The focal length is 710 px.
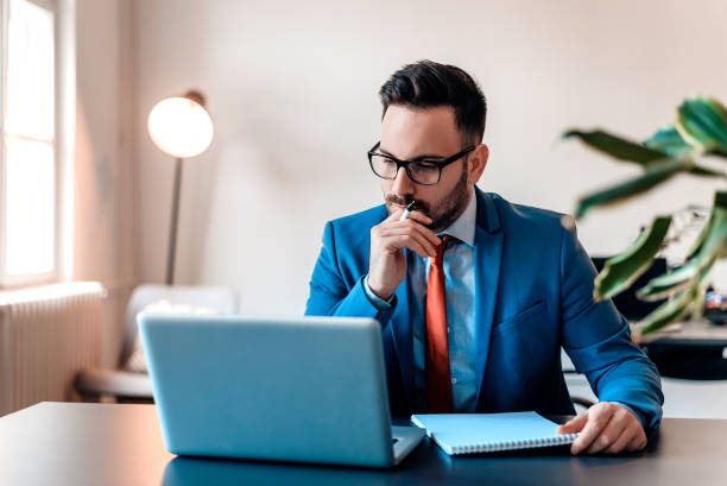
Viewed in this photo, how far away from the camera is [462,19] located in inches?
153

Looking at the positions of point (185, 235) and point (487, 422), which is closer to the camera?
point (487, 422)

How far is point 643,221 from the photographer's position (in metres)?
3.81

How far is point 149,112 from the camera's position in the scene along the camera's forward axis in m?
4.11

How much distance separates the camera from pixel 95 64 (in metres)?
3.68

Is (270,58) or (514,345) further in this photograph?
(270,58)

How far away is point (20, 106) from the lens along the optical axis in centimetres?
323

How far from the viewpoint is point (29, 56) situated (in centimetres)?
331

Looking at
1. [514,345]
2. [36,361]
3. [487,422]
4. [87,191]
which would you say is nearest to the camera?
[487,422]

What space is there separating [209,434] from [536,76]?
3.28m

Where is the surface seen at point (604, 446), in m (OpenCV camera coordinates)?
(0.38, 0.32, 1.12)

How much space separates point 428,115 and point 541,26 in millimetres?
2566

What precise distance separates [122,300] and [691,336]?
9.60 feet

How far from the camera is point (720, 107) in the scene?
60 centimetres

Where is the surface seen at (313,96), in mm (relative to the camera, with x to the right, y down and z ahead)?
(-282, -815, 3986)

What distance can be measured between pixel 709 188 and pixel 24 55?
3.46 meters

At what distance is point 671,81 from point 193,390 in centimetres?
355

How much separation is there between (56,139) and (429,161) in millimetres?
2498

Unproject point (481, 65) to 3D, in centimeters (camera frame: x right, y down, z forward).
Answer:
(64, -96, 389)

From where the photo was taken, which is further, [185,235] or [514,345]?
[185,235]

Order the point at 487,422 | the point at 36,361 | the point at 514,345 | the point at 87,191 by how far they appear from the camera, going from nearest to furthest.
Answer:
the point at 487,422 < the point at 514,345 < the point at 36,361 < the point at 87,191

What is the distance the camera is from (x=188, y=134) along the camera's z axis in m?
3.62

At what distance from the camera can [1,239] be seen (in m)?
3.01
